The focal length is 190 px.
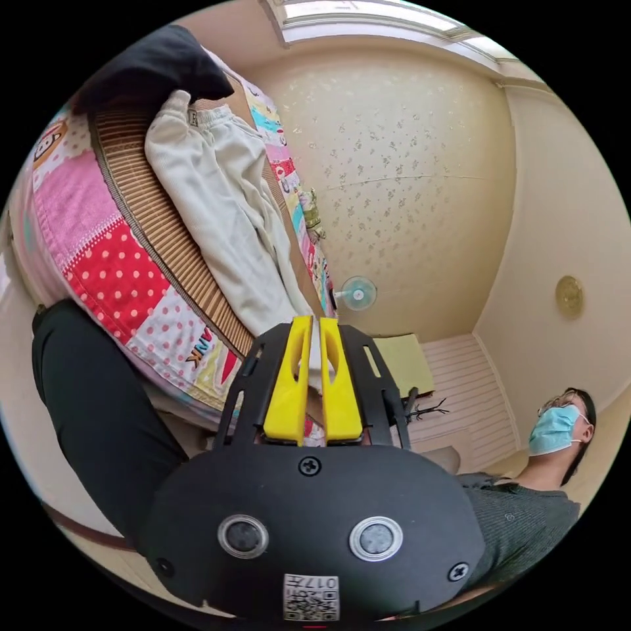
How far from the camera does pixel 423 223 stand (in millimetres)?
1676

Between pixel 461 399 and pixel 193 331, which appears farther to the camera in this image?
pixel 461 399

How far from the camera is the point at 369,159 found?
1.271 m

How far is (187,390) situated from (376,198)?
2.014 metres

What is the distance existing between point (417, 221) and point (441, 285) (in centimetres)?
103.3

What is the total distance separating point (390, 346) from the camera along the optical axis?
278.4 cm

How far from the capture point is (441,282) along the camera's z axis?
2.196 m

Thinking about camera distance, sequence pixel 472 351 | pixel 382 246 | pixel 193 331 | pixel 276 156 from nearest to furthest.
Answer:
1. pixel 193 331
2. pixel 276 156
3. pixel 382 246
4. pixel 472 351

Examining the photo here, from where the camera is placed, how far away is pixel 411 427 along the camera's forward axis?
2.252m

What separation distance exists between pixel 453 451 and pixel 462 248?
2.844m

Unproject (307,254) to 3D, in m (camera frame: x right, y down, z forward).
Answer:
(-0.075, -0.504, 1.330)

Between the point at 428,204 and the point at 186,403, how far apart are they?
2.335m

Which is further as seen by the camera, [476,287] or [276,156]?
[476,287]

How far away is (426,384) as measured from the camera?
2.400 metres

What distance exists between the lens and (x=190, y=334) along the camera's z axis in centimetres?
25.4

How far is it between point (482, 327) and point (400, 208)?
105.97 inches

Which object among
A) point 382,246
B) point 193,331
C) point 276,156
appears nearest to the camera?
point 193,331

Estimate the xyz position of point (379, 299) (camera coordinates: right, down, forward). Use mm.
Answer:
(847, -304, 2434)

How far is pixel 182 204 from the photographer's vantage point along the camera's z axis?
218 mm

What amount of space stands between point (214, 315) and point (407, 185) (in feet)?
6.671

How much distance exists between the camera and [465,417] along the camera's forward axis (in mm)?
2128

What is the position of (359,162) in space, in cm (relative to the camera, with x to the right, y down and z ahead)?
(38.3, -145.5, 130.2)

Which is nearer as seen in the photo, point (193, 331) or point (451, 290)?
point (193, 331)
